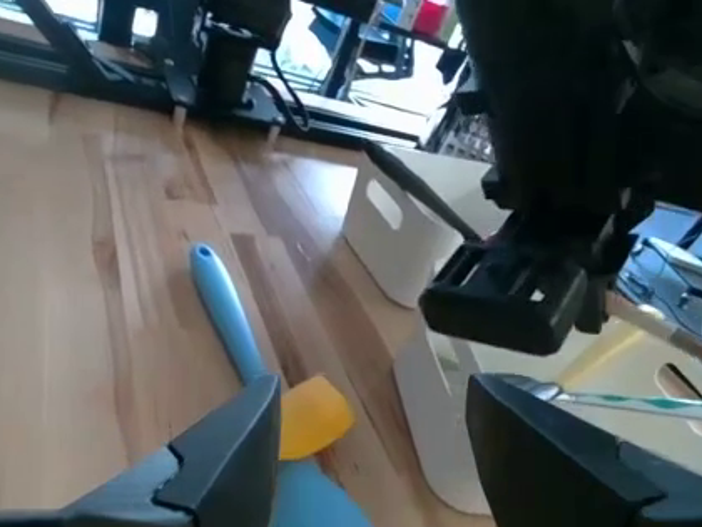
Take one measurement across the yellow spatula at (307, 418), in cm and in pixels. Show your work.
Physical size ≈ 3.7 cm
Edges: (293, 388), (323, 449)
Size in pixels = √((323 − 293)² + (449 − 388)²) = 68 px
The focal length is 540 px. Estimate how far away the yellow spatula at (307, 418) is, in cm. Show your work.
Depth = focal length × physical size ÷ size in pixels = 540 × 3.7 ÷ 68 = 29.4 cm
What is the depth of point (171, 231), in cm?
40.8
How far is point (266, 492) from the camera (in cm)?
9.0
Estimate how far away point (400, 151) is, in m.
0.491
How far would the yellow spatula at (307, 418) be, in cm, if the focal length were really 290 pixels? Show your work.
Depth = focal length × physical size ÷ size in pixels = 290 × 3.7 ÷ 68 = 15.8 cm
